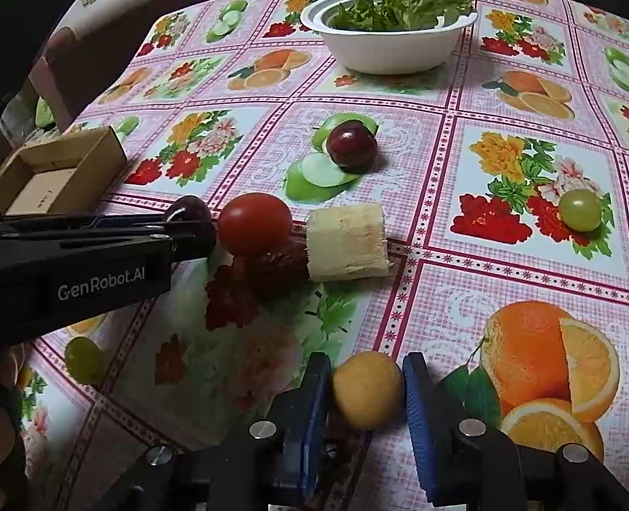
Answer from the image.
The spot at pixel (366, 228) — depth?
13.4 centimeters or so.
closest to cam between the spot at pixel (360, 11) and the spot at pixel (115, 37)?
Should be the spot at pixel (360, 11).
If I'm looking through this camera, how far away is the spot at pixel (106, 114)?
Somewhere near 35.1 centimeters.
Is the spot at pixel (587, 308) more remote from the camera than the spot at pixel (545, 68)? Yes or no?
no
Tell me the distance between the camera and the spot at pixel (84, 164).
The spot at pixel (84, 164) sits about 21.7 centimeters away.
